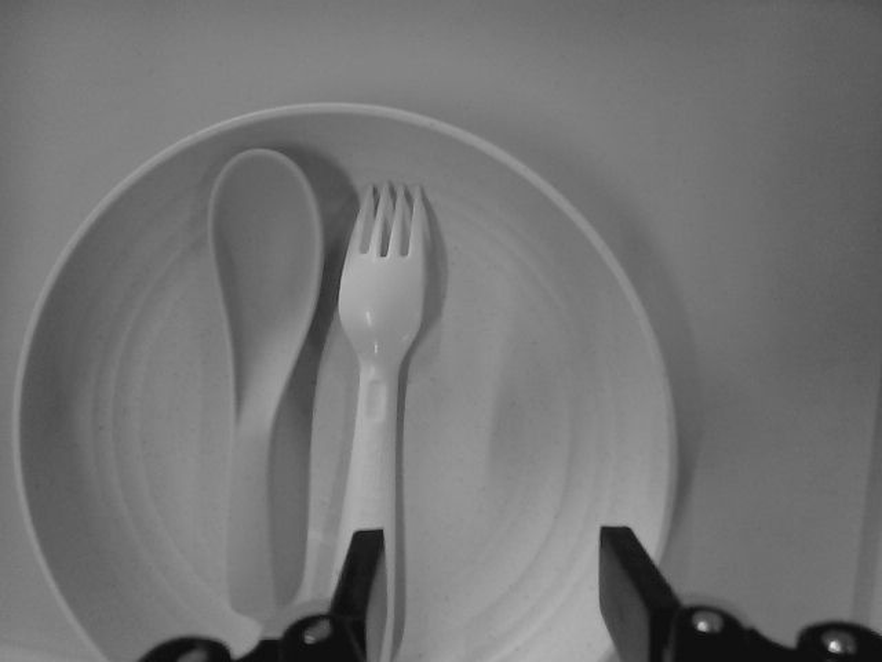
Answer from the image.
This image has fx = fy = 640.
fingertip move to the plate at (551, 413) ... 0.022 m right / 0.028 m up / 0.044 m forward
